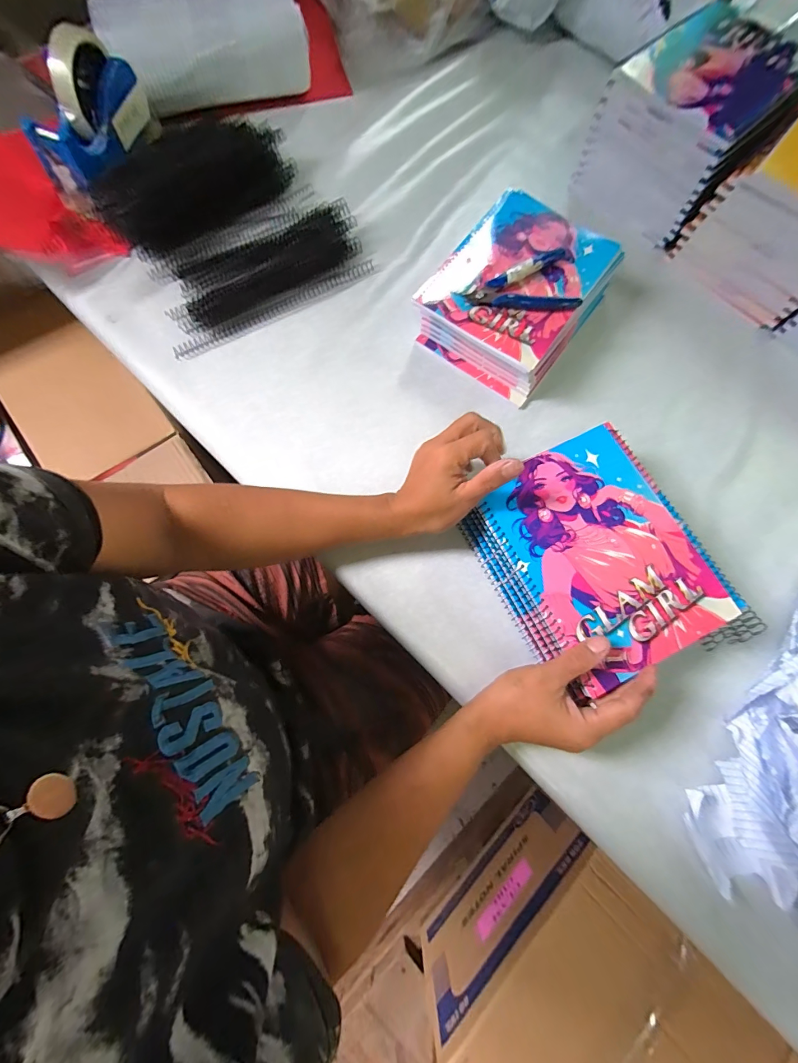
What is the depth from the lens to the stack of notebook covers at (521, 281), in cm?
44.0
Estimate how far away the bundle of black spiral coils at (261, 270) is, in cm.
46.2
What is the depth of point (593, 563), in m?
0.330
